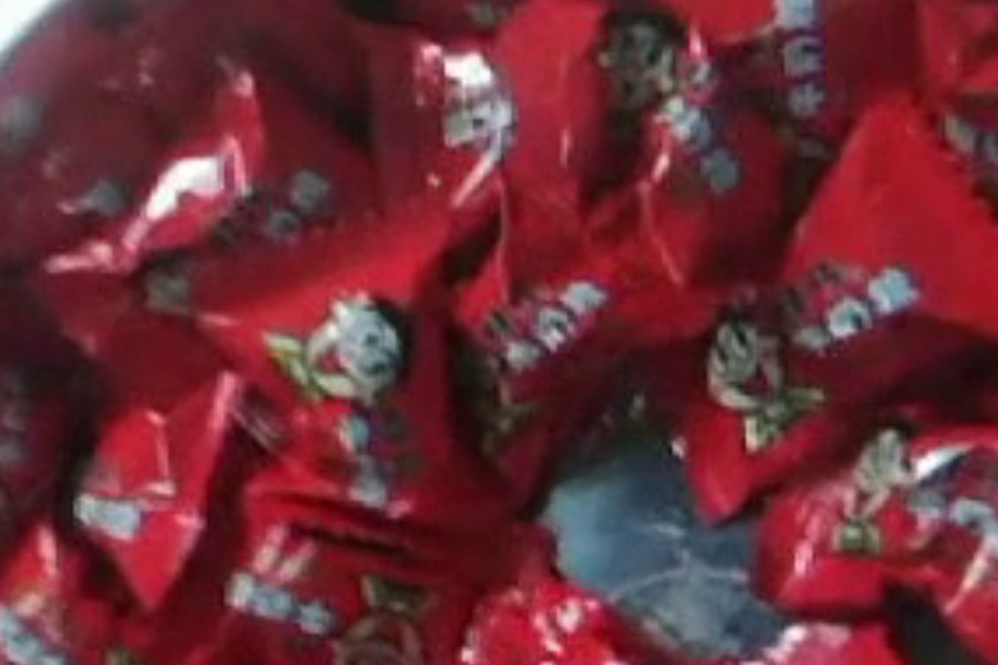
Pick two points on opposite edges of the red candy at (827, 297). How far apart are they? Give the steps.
Real size ≈ 3.2 cm
Opposite edges: (706, 366), (983, 210)
Size in the image = √((983 − 706)² + (366 − 210)²) = 318 px
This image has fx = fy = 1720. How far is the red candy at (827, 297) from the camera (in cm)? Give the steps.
Distance = focal length × real size / size in the image = 1720 × 3.2 / 318 = 17.3 cm
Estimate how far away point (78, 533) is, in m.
0.205
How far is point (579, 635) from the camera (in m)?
0.183
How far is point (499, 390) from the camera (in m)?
0.190
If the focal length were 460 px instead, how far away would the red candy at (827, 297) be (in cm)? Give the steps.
Distance = focal length × real size / size in the image = 460 × 3.2 / 318 = 4.6 cm
